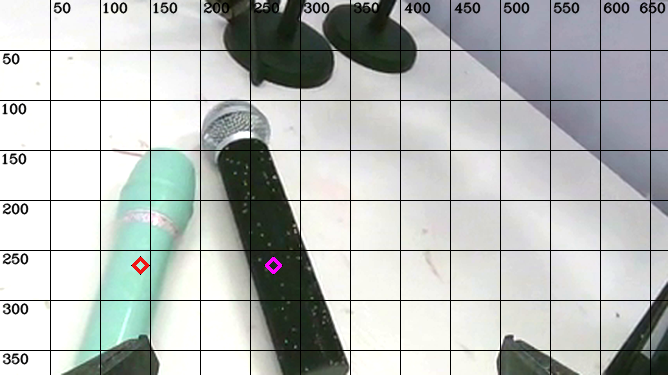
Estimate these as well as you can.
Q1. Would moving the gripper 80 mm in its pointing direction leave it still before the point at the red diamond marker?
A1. Yes.

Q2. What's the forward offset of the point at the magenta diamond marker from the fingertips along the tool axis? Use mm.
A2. 171

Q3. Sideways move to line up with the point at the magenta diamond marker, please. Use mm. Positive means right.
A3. -42

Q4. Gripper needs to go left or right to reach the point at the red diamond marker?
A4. left

